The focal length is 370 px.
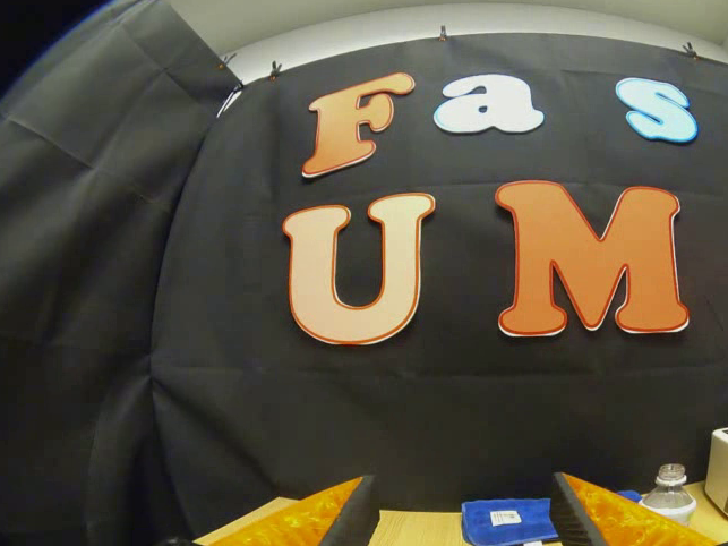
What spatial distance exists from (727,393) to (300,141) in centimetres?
104.4

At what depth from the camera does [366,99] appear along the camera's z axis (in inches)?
29.58

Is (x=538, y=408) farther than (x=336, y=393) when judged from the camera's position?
No

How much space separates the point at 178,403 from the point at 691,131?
4.002 ft

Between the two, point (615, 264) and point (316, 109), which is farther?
point (316, 109)

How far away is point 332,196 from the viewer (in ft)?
2.30

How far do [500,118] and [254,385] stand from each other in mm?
757

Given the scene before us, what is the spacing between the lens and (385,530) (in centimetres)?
48.0

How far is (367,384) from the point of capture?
59.6cm

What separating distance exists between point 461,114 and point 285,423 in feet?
2.48

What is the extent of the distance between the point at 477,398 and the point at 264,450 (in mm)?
443

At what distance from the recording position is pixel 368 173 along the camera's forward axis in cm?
68.5

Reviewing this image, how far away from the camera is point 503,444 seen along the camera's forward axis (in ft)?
1.68

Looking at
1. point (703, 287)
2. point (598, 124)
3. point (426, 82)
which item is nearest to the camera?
point (703, 287)

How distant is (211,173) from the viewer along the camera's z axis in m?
0.81

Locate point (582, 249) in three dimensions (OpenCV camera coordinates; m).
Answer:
(0.353, -0.055, 0.517)

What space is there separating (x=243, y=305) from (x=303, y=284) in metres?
0.14

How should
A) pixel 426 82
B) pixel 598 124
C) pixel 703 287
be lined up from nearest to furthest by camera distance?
pixel 703 287
pixel 598 124
pixel 426 82

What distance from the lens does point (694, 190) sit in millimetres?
442

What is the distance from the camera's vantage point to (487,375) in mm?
538

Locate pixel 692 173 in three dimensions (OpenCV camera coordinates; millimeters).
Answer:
(579, -253, 448)

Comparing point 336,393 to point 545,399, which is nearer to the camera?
point 545,399

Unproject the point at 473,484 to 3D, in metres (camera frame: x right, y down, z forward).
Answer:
(0.175, 0.424, 0.517)
